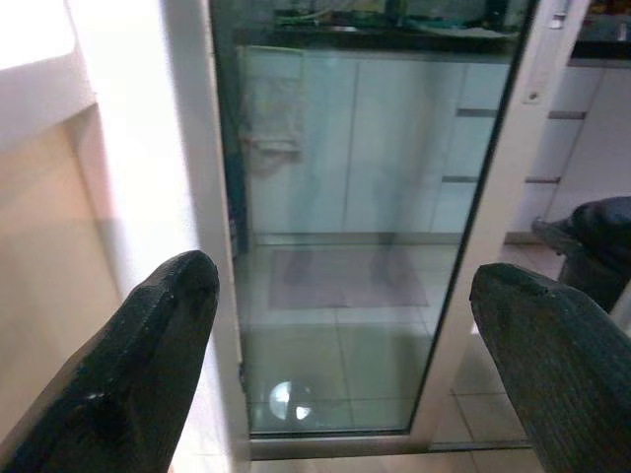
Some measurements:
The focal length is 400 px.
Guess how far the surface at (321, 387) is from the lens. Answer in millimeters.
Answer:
864 millimeters
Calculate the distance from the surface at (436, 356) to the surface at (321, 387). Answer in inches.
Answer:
9.8 inches
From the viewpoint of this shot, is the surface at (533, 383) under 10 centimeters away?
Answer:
yes
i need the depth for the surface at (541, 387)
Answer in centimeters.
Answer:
7.3 centimeters
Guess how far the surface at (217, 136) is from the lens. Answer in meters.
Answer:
0.436 meters
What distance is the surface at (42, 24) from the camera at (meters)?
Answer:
0.262 meters
